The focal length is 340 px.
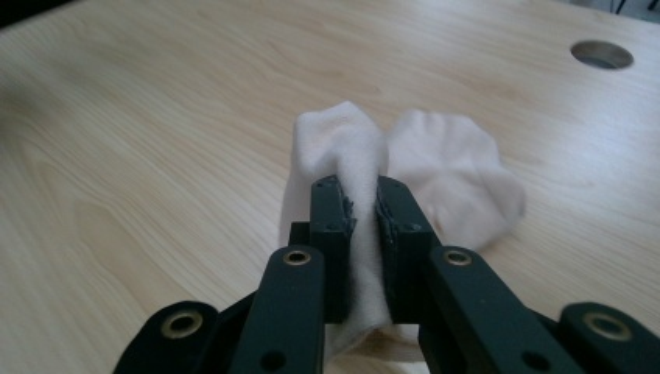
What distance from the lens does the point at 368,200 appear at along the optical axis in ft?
0.32

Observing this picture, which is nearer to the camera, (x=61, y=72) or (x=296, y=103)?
(x=296, y=103)

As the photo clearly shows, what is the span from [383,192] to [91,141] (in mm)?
273

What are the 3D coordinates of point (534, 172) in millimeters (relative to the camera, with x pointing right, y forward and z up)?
(138, 224, 10)

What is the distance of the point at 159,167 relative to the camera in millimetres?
248

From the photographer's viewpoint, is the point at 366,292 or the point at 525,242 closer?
the point at 366,292

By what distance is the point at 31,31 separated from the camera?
390 mm

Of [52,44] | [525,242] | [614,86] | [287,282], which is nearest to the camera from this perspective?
[287,282]

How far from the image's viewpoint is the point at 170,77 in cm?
31.9

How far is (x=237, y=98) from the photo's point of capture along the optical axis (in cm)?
29.2

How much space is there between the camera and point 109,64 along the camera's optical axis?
13.34 inches

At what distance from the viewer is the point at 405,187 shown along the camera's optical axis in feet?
0.33

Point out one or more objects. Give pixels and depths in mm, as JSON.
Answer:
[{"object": "pale sock", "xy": [343, 156], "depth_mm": 119}]

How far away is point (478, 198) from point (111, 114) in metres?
0.30

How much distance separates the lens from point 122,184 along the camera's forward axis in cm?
24.0

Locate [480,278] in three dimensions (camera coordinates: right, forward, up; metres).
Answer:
(0.029, 0.065, -0.017)

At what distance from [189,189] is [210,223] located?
0.117ft

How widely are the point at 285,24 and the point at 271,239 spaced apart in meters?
0.27
